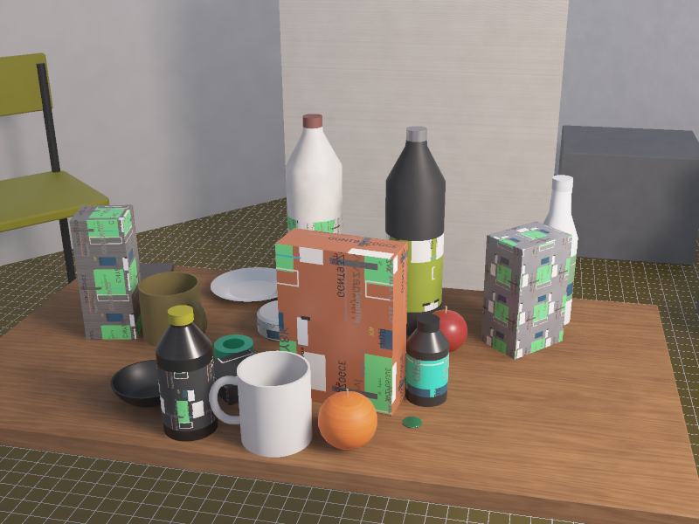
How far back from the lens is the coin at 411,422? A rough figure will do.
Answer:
around 110 centimeters
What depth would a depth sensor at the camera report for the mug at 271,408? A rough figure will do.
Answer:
around 101 centimeters
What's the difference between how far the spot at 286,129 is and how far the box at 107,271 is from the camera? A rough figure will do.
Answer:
around 127 centimeters
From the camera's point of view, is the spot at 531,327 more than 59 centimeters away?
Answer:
yes
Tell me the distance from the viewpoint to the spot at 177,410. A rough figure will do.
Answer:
around 105 centimeters
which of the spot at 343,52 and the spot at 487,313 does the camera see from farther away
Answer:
the spot at 343,52
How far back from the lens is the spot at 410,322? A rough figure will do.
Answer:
around 131 centimeters
